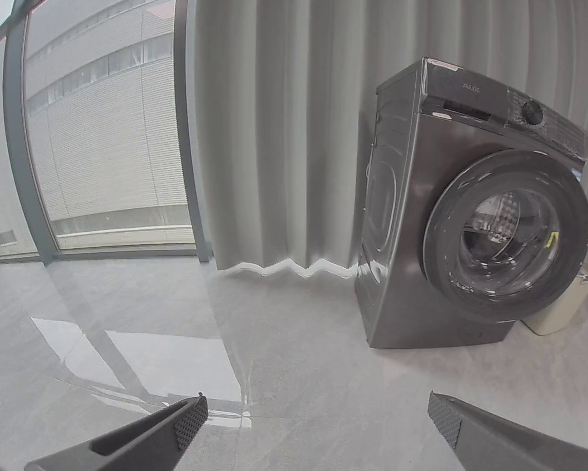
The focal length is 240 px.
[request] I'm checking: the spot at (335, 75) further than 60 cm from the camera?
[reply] yes
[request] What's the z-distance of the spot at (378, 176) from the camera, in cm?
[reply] Around 73.2 cm.
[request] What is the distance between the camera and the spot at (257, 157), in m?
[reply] 0.977 m from the camera.
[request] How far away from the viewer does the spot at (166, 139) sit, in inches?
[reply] It's about 44.5 in away.
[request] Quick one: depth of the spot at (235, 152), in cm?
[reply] Roughly 100.7 cm from the viewpoint.
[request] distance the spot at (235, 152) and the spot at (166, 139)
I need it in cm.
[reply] approx 45.0 cm
